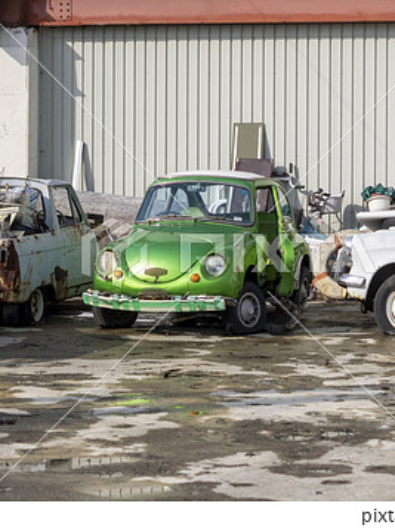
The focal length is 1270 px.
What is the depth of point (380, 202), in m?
18.516
